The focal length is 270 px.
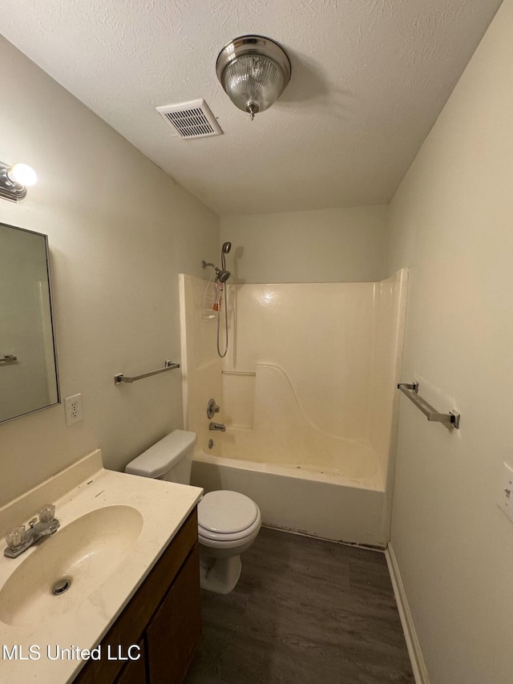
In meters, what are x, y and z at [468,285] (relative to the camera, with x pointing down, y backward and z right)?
(-0.18, -0.90, 0.70)

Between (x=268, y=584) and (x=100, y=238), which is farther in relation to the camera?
(x=268, y=584)

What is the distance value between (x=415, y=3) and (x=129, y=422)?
1893 mm

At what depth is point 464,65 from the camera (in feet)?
3.06

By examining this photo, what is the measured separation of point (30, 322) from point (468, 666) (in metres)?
1.76

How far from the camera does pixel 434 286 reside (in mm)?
1193

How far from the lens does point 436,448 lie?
44.0 inches

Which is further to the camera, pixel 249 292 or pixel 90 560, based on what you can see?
pixel 249 292

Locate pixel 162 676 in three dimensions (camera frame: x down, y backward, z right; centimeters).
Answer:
(109, -90, -31)

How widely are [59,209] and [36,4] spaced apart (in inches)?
21.4

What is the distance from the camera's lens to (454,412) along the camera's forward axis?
0.96 m

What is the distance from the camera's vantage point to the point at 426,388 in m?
1.24

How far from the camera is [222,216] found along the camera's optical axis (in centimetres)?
253

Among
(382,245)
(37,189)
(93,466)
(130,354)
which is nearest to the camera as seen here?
(37,189)

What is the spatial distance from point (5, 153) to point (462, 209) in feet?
5.04

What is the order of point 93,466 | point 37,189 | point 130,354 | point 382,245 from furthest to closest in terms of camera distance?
point 382,245 > point 130,354 > point 93,466 > point 37,189

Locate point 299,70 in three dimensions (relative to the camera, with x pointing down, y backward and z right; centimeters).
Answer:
(-96, -97, 15)

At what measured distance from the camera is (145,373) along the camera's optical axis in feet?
5.15

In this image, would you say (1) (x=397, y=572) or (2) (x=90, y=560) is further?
(1) (x=397, y=572)

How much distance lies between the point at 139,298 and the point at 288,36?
1.22 metres

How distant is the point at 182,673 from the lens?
1.03m

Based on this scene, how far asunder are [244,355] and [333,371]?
0.84 m

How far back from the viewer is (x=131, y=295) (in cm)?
145
